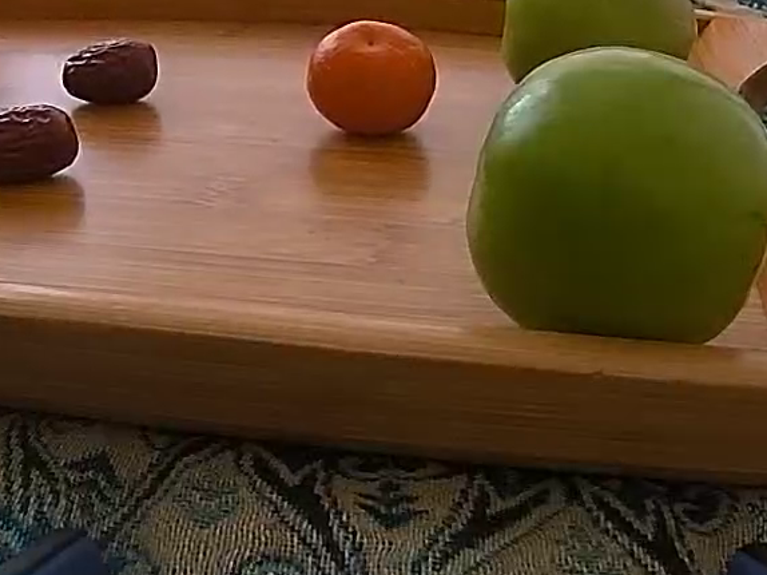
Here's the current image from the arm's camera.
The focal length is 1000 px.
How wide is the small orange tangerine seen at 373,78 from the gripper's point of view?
3.6 cm
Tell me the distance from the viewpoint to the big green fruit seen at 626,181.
16.1 cm
